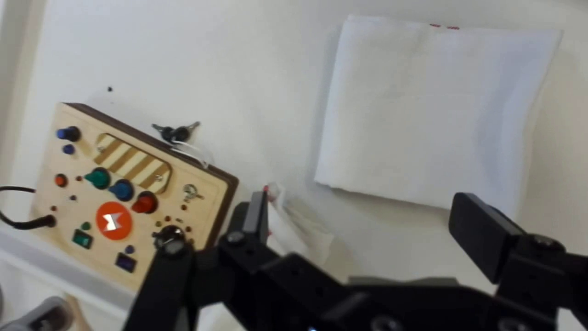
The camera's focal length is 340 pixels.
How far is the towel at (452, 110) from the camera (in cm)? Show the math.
Actual span ≈ 16.3 cm
Edge pixels: (330, 89), (534, 124)
Apparent span = √((534 - 330)² + (124 - 89)²) = 207 px
Depth = focal length × actual span / apparent span = 340 × 16.3 / 207 = 26.8 cm
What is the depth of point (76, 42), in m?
0.363
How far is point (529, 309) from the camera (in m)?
0.079
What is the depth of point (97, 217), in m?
0.345
